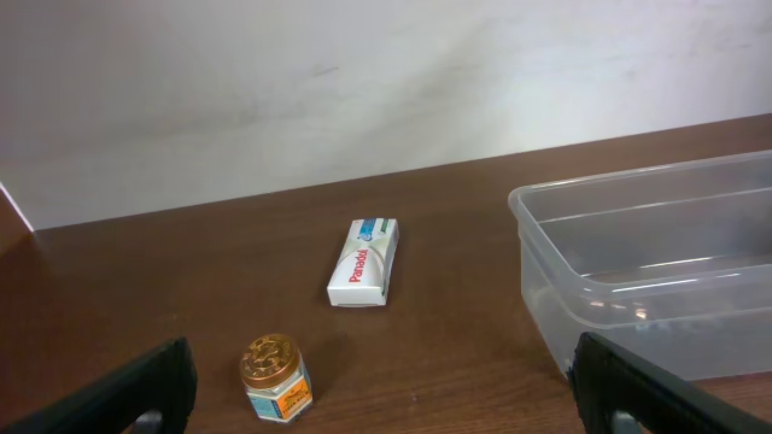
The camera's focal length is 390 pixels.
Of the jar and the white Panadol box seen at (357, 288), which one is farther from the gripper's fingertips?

the white Panadol box

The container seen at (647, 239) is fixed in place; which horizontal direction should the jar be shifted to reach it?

right

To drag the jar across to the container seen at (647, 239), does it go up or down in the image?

up

